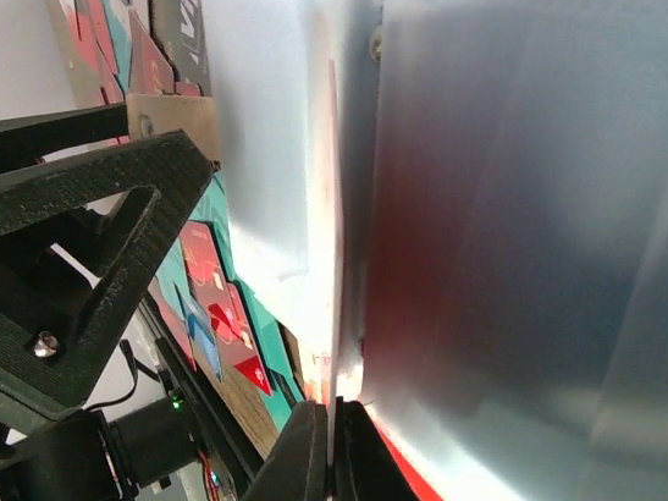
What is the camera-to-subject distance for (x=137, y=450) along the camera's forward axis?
378 mm

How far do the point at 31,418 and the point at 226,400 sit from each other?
0.653 feet

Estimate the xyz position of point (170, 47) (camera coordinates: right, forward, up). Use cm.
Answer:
(-6.6, 19.1, 8.2)

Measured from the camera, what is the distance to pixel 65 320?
0.130 meters

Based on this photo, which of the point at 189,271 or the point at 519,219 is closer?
the point at 519,219

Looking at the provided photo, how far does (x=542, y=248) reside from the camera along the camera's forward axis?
2.65 inches

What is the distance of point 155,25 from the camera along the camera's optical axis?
0.198 m

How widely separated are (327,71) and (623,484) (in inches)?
3.19

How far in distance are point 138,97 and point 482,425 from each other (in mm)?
123

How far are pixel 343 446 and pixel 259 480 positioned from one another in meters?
0.018

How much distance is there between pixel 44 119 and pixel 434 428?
152 millimetres

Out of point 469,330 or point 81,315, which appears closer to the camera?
point 469,330

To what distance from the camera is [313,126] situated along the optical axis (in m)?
0.098

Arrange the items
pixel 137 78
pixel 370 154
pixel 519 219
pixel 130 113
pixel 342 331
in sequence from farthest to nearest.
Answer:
1. pixel 137 78
2. pixel 130 113
3. pixel 342 331
4. pixel 370 154
5. pixel 519 219

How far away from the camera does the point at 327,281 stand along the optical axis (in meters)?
0.115

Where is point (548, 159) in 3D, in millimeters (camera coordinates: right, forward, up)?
(28, 63, 12)

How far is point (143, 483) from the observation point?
38.1cm

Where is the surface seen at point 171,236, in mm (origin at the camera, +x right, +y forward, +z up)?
(-45, 130, 4)

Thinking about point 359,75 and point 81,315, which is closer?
point 359,75

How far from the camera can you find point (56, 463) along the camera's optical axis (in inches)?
13.37

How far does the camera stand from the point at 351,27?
8.0cm

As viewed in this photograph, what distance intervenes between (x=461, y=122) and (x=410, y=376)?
0.057 m

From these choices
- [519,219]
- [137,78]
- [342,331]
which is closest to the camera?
[519,219]
